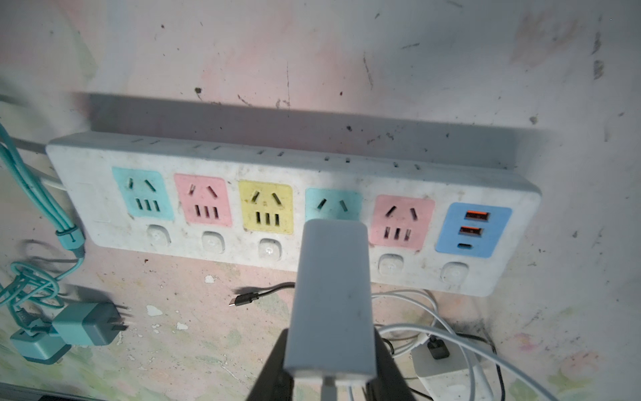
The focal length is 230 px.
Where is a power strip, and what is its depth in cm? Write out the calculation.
Location: (221, 202)
Edges: (67, 192), (522, 236)
Size in pixels = sqrt((522 - 67)**2 + (236 - 192)**2) = 457 px
Actual size ~ 30.0 cm
Distance = focal length * actual size / size in pixels = 230 * 30.0 / 457 = 15.1 cm
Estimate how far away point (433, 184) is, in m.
0.126
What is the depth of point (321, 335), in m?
0.073
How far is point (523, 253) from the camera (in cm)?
17.4
